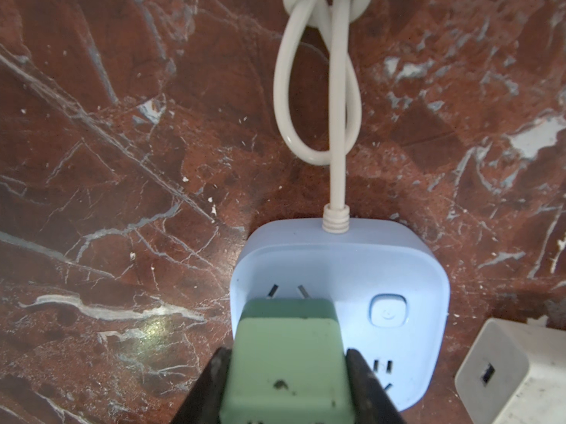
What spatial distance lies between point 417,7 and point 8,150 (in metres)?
0.203

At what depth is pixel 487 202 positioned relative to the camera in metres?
0.124

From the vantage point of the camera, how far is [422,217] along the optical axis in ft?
0.422

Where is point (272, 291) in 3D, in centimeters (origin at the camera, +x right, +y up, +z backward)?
(-0.5, -3.3, -11.3)

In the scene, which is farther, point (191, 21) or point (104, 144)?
point (104, 144)

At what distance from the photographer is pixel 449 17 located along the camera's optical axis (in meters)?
0.100

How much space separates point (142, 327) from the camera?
0.171 meters

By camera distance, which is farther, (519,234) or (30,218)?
(30,218)

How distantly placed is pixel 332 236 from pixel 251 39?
8.5cm

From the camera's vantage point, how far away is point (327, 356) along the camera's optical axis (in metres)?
0.084

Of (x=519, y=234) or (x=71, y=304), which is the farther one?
(x=71, y=304)

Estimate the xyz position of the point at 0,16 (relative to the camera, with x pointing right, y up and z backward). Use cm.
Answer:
(-12.3, 8.0, -11.3)

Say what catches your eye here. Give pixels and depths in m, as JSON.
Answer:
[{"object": "green plug", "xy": [286, 339], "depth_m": 0.091}, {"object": "white USB charger", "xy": [544, 382], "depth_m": 0.118}]

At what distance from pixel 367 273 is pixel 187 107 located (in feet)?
0.348

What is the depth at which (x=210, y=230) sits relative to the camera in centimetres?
14.1

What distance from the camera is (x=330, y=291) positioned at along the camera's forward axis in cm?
11.0

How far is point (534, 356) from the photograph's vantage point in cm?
11.8

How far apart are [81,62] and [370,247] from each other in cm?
14.9
